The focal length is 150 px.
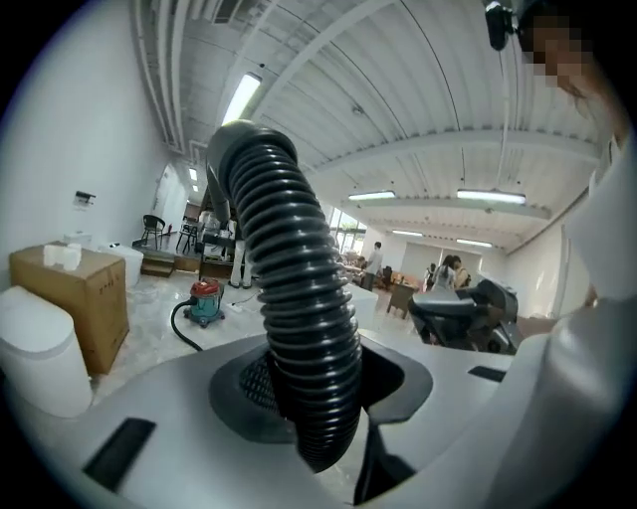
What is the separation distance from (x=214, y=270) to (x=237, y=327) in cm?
193.6

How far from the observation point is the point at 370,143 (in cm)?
196.3

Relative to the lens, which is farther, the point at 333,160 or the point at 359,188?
the point at 359,188

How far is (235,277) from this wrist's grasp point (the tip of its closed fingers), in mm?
2921

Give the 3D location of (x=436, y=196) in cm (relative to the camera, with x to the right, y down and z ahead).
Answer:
(265.9, -135.9, 270.3)

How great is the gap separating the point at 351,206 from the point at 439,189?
260.3 centimetres

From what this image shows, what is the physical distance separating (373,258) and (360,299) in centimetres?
230.5

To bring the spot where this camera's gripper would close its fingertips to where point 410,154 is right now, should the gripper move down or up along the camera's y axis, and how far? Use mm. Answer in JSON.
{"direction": "up", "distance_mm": 1678}

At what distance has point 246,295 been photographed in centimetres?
238.8

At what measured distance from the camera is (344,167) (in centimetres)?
263.7

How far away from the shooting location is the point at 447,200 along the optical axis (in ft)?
8.505

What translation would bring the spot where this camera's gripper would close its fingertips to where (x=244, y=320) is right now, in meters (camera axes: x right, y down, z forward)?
(-0.891, 0.722, 1.541)

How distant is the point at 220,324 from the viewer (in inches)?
55.44

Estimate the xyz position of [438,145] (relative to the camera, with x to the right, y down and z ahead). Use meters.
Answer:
(1.538, -1.418, 1.331)

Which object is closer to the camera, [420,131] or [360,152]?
[420,131]

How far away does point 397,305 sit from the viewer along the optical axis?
3.130 meters

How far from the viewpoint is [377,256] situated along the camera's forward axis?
12.822 ft

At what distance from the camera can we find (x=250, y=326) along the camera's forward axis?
157.4cm

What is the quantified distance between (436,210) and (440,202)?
68.4 cm

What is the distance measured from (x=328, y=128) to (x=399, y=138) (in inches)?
41.35

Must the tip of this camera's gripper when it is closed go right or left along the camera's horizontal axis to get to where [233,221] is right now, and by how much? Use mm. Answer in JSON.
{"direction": "left", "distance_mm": 2303}

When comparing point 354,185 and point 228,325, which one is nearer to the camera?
point 228,325

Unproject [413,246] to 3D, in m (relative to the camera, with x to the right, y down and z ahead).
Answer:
(3.747, -0.431, 5.260)

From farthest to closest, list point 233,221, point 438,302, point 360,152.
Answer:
point 233,221, point 360,152, point 438,302

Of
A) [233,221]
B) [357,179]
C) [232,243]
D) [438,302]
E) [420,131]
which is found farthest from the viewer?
[233,221]

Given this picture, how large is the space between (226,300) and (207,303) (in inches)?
29.47

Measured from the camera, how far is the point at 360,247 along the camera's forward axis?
496.9 cm
